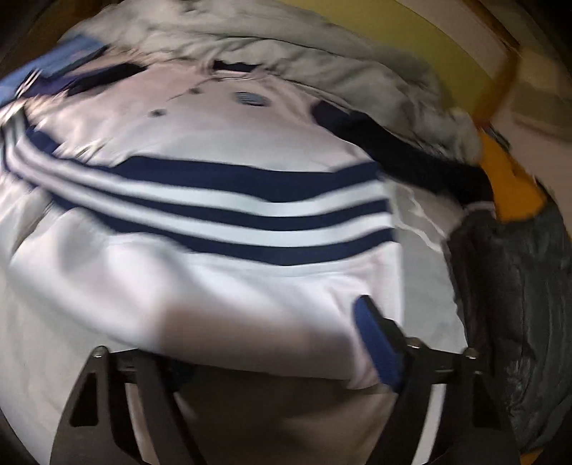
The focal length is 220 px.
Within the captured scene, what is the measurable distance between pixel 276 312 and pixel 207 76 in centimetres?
51.2

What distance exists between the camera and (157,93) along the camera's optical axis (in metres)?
0.261

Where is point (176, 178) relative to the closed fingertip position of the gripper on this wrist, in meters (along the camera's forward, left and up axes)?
(0.008, 0.078, 0.079)

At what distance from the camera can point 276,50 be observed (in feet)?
1.407

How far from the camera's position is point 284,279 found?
0.127 m

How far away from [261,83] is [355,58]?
347 mm

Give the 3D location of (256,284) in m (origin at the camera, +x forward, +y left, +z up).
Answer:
(0.118, 0.015, -0.025)

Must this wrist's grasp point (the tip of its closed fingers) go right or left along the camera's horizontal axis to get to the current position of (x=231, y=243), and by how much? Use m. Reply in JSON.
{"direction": "left", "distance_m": 0.033}

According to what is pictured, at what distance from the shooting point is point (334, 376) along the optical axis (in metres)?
0.103

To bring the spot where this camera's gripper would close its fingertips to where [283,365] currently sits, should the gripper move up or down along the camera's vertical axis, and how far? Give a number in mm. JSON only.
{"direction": "down", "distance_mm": 27}

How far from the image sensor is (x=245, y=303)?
0.353ft

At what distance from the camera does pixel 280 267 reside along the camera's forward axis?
12.9 centimetres

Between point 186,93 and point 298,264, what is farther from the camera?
point 186,93

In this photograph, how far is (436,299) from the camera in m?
0.175

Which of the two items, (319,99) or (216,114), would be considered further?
(319,99)

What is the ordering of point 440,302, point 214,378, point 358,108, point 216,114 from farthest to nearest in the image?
point 358,108 > point 216,114 > point 440,302 > point 214,378

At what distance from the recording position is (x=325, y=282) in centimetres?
12.8

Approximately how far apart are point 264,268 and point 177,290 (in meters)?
0.052

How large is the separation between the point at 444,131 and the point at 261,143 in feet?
2.281

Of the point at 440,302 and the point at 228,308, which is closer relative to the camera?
the point at 228,308

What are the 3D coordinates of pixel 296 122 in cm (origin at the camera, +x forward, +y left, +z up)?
(30.5, -1.7, 17.9)

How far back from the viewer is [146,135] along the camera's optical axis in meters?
0.176

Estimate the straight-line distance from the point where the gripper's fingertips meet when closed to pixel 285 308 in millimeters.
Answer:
16

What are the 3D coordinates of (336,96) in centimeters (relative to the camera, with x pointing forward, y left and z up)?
(50.1, -14.1, 39.1)

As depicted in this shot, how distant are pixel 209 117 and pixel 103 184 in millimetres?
171

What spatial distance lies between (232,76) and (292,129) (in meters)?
0.299

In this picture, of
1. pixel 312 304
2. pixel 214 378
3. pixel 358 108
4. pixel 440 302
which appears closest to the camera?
pixel 214 378
